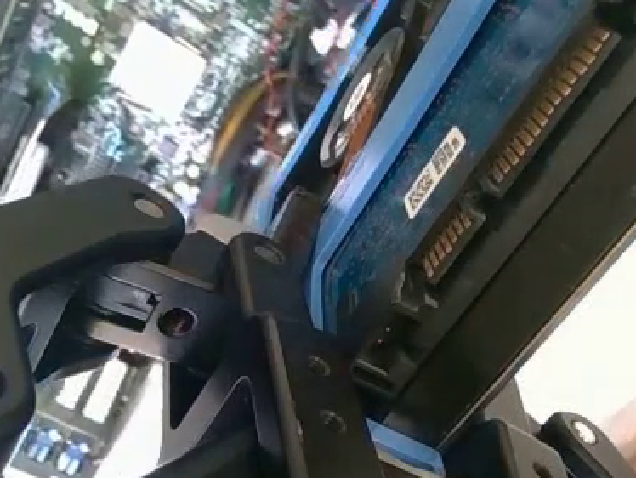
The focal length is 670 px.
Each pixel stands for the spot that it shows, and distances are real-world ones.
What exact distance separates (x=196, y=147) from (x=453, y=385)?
371mm

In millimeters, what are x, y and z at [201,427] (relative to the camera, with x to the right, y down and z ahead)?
(-17, 27, 94)

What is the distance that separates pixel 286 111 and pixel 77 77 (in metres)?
0.15

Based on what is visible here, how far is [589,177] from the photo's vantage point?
0.283 ft

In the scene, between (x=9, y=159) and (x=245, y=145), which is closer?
(x=245, y=145)

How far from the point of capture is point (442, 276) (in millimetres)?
98

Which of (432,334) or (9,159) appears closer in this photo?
(432,334)

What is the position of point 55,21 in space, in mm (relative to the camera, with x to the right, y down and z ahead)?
(-158, -130, 415)

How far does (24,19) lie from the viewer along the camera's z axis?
41.5 cm

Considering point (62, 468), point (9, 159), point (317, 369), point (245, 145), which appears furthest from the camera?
point (9, 159)

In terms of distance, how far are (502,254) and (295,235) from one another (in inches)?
2.08

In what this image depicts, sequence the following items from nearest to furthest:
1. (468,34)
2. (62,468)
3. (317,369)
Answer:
(317,369) → (468,34) → (62,468)

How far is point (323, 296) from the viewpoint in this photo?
0.400 feet

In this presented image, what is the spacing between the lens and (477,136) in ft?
0.32

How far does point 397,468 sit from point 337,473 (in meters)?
0.02

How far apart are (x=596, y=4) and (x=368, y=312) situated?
0.05 m

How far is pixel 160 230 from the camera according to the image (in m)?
0.10

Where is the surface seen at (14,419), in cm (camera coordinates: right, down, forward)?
(-2.9, 1.7, 6.3)

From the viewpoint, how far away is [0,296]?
0.247 feet

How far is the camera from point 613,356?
54.0cm

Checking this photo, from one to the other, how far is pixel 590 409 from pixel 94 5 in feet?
1.62

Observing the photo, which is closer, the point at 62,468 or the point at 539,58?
the point at 539,58

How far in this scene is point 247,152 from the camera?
394 millimetres
